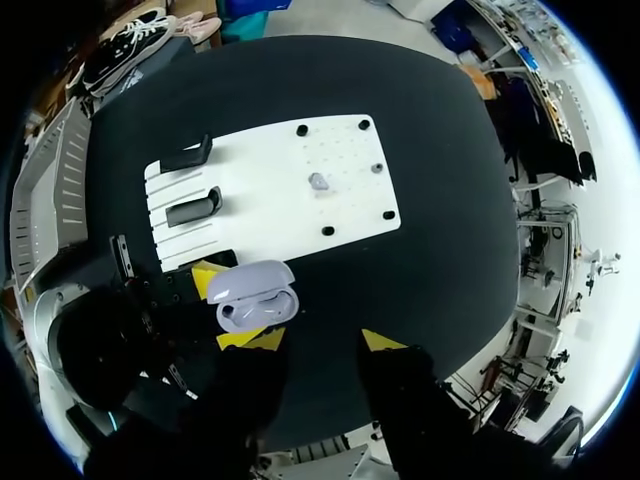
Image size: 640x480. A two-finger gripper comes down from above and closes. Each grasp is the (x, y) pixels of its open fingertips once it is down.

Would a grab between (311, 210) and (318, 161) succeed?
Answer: Yes

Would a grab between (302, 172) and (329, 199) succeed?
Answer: Yes

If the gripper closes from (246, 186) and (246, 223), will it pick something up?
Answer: No

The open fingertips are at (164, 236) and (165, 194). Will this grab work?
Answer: No

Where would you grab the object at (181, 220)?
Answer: [[195, 191], [204, 229]]

